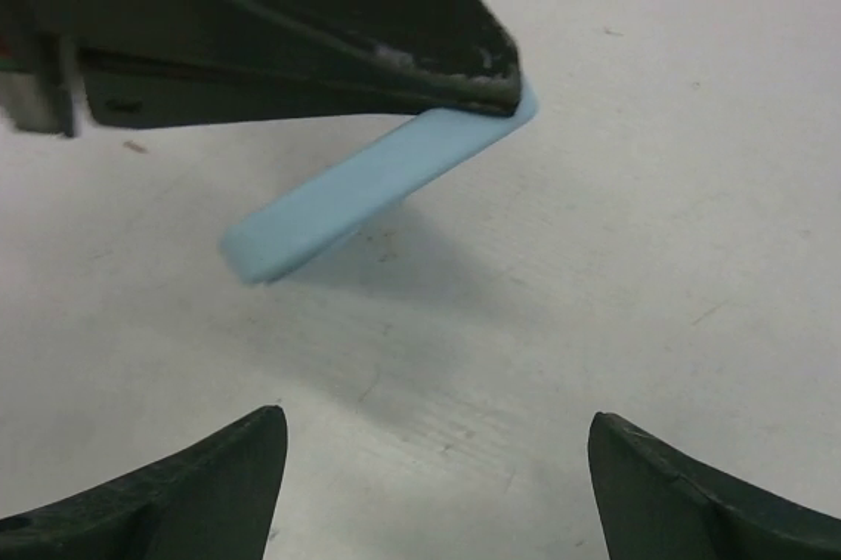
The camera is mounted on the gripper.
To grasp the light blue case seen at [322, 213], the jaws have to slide left.
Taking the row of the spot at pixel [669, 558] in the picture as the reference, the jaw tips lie above it.
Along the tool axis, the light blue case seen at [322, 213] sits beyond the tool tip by 11 mm.
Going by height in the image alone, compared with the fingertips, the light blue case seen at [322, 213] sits higher.
